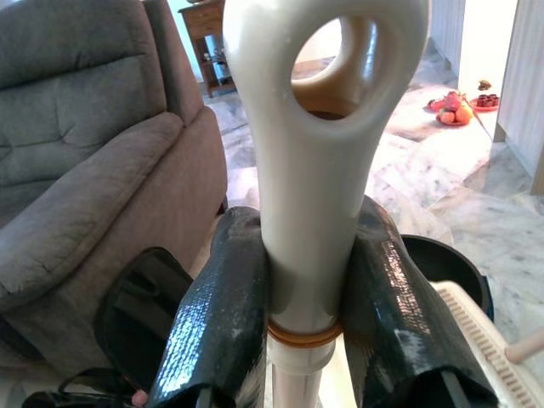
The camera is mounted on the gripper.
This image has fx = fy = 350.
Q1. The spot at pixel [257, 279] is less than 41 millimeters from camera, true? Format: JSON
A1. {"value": false}

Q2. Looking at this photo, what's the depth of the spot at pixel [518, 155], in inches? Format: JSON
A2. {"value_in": 50.6}

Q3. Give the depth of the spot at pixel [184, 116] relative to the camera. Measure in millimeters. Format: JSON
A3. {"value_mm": 1127}

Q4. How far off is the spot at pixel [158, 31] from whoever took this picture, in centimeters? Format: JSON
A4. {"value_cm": 106.1}

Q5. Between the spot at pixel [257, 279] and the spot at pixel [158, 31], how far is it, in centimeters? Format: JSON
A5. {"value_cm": 118.7}

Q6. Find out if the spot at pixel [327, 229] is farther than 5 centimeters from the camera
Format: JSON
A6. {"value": true}

